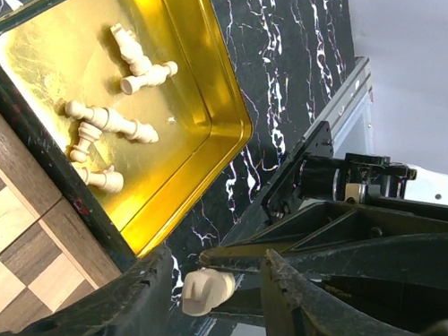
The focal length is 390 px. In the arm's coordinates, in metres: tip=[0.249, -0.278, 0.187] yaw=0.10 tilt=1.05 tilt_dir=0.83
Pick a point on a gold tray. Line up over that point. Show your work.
Gold tray: pixel (57, 53)
Spot straight below the gripper: (26, 198)
Error right in the picture ≈ 0.042 m
Error up in the picture ≈ 0.088 m
Picture right, in the arm's axes = (cos(yaw), sin(yaw)) = (cos(0.10), sin(0.10)) = (0.995, 0.100)
Picture up, in the arm's axes = (-sin(yaw), cos(yaw)) = (-0.100, 0.995)
Move = error right · picture right + error up · picture up = 0.042 · (0.995, 0.100) + 0.088 · (-0.100, 0.995) = (0.033, 0.092) m
New position = tip + move = (0.249, -0.278) + (0.033, 0.092) = (0.282, -0.186) m
Distance to move = √(0.033² + 0.092²) = 0.098 m
Lined up already (within 0.02 m)? 0.098 ≥ 0.02, so no
